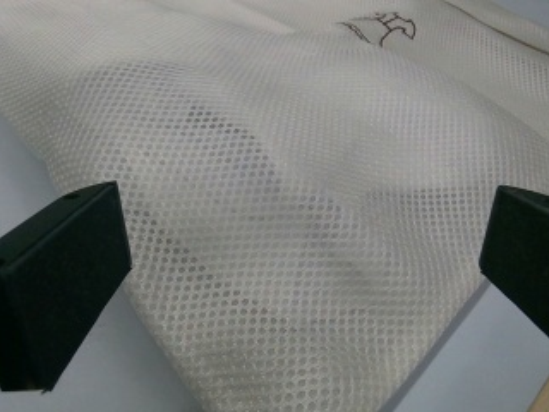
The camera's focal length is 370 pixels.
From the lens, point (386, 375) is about 14 centimetres away.
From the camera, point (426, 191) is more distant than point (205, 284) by 5 centimetres.
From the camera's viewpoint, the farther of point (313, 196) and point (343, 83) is point (343, 83).
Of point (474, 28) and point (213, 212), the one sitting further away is point (474, 28).
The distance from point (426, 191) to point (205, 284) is 13 centimetres.
